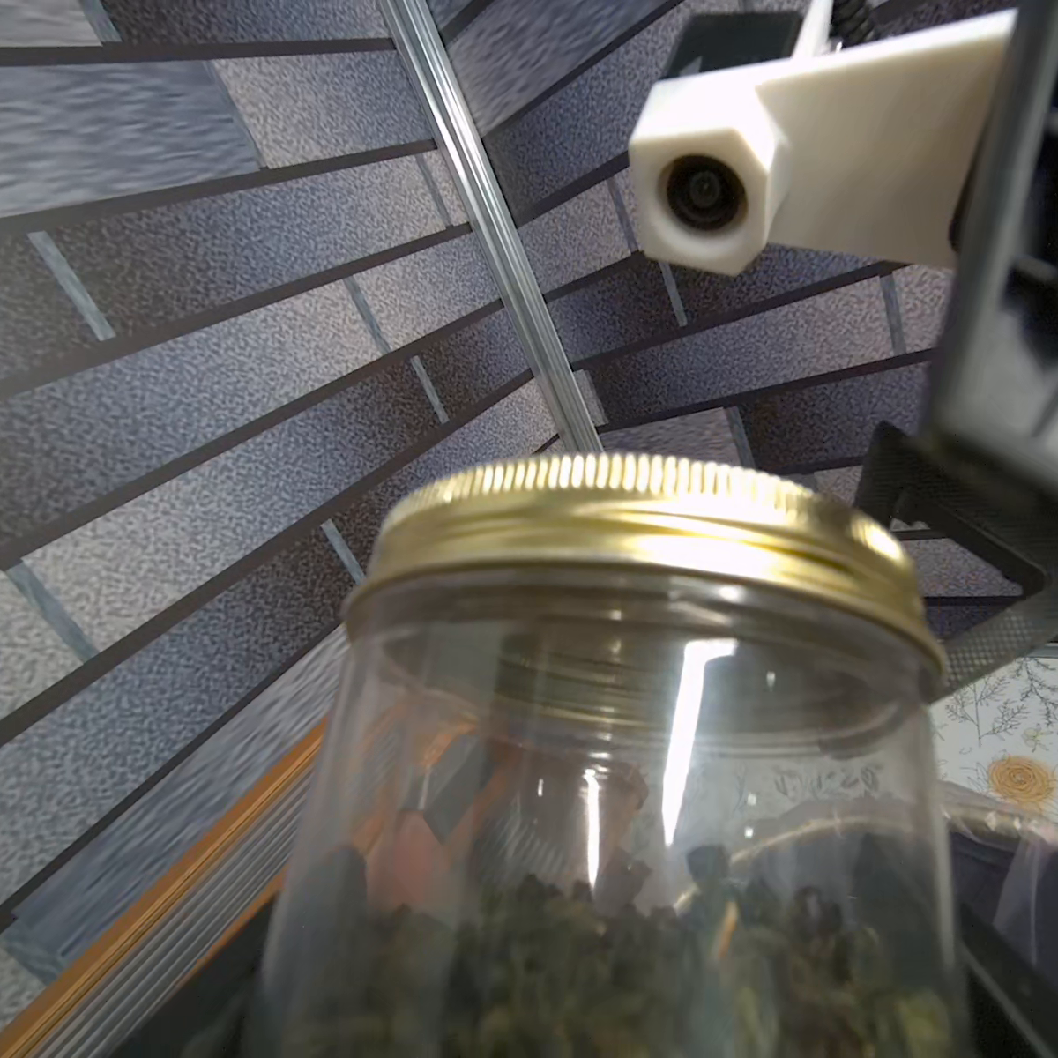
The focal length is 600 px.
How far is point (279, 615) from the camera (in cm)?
49.9
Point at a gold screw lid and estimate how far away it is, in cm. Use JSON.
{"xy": [613, 509], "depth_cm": 5.5}
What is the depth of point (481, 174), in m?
0.67
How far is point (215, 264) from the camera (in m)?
0.48
